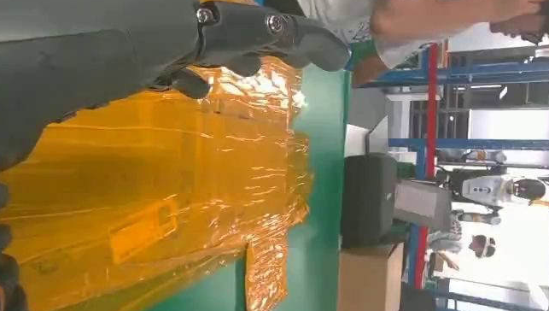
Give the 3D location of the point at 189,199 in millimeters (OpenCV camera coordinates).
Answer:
(-91, 47, 389)

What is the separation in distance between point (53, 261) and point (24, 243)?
2.6cm

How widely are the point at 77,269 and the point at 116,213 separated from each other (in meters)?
0.052

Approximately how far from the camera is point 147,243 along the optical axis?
0.335 metres

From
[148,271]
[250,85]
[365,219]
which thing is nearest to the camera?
[148,271]

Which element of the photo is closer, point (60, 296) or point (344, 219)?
point (60, 296)

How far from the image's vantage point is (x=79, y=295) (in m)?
0.276

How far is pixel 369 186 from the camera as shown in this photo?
929mm

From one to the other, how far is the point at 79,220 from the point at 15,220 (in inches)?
1.84

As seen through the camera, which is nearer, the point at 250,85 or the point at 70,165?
the point at 70,165

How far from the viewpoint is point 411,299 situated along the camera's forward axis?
193.5 cm

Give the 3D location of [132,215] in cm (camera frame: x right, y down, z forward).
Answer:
(-12.5, 5.3, 31.8)

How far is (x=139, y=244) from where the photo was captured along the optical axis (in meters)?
0.328

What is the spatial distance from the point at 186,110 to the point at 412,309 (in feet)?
6.434

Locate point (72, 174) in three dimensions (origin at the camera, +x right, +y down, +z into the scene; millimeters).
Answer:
(-149, 14, 264)

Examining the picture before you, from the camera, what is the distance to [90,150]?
0.278 m

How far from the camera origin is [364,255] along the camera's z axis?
36.41 inches

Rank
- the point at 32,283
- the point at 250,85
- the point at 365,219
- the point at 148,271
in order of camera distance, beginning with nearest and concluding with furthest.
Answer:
the point at 32,283 < the point at 148,271 < the point at 250,85 < the point at 365,219

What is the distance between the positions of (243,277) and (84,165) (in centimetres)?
30.5

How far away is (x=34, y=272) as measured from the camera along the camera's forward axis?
24.3 centimetres

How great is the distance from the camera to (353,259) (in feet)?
3.060

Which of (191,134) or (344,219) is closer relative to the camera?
(191,134)

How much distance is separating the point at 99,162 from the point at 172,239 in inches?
4.74
